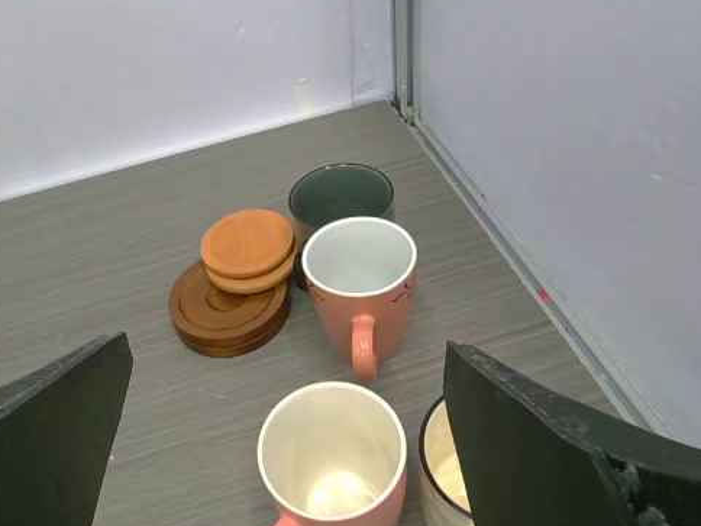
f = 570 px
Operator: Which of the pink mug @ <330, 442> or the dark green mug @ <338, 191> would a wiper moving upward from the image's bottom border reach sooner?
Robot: The pink mug.
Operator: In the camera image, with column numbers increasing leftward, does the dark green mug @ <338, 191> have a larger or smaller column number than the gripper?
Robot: Smaller.
